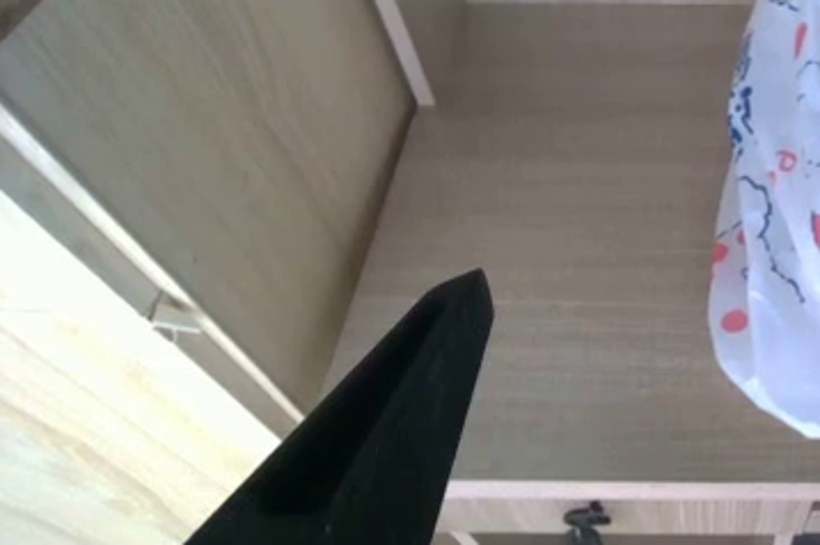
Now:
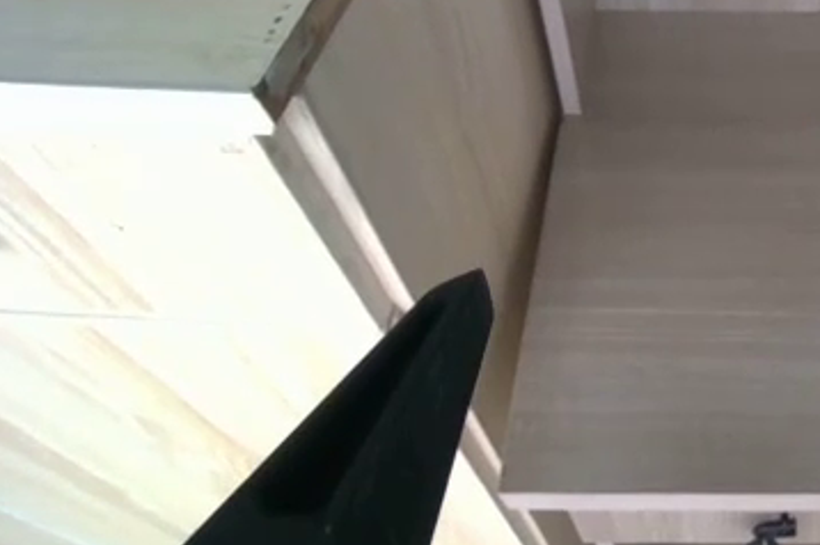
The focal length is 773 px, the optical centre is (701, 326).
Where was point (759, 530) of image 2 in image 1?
[568, 518]
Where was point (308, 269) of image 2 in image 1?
[38, 253]
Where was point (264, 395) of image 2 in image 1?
[60, 381]
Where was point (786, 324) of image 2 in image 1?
[607, 312]
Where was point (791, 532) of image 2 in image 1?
[604, 520]
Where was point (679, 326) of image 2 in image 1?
[499, 315]
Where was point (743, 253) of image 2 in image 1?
[575, 243]
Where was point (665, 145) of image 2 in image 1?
[515, 136]
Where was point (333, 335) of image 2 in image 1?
[98, 320]
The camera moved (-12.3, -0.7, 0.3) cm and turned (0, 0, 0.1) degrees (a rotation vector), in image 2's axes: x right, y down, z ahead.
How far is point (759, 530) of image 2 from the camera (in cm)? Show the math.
Match in image 1: (568, 518)
Lens distortion: small
Without the rotation = (568, 518) rotated by (0, 0, -0.1) degrees = (568, 518)
Shift in x = 568 − 759 = -191 px
Pixels from centre = 568 − 701 = -133 px
Depth = (focal length × move right − pixels from centre × move ahead) ÷ shift = (773 × (-12.3) − (-133) × 0.3) ÷ (-191) = (-9507.9 − (-39.9)) ÷ (-191) = -9468 ÷ (-191) = 49.6 cm
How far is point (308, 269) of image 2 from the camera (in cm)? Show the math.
Match in image 1: (38, 253)
Lens distortion: small
Without the rotation = (38, 253) rotated by (0, 0, -0.1) degrees = (38, 254)
Shift in x = 38 − 308 = -270 px
Pixels from centre = 38 − 701 = -663 px
Depth = (focal length × move right − pixels from centre × move ahead) ÷ shift = (773 × (-12.3) − (-663) × 0.3) ÷ (-270) = (-9507.9 − (-198.9)) ÷ (-270) = -9309 ÷ (-270) = 34.5 cm
